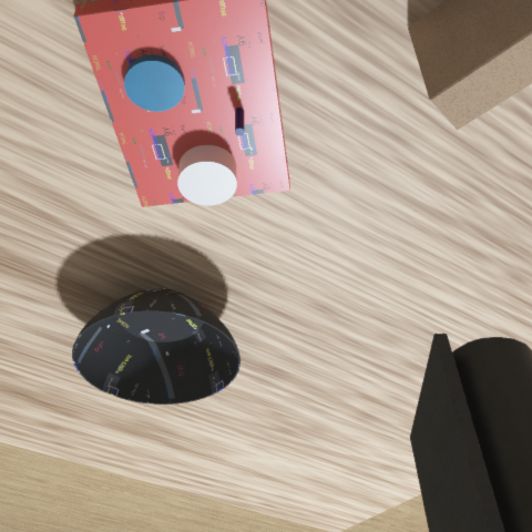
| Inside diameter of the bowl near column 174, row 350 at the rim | 0.140 m |
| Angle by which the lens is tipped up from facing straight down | 49 deg |
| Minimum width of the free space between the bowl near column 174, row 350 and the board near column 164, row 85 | 0.083 m |
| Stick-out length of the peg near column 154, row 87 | 0.007 m |
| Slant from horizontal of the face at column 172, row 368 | 52 deg |
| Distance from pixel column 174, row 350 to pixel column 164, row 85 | 0.300 m |
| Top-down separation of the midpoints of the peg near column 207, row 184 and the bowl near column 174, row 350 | 0.191 m |
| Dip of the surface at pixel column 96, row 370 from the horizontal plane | 65 deg |
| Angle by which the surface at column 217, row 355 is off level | 54 deg |
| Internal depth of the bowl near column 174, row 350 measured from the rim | 0.047 m |
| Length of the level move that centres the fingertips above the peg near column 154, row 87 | 0.170 m |
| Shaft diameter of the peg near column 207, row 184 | 0.040 m |
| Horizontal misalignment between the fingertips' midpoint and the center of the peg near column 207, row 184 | 0.236 m |
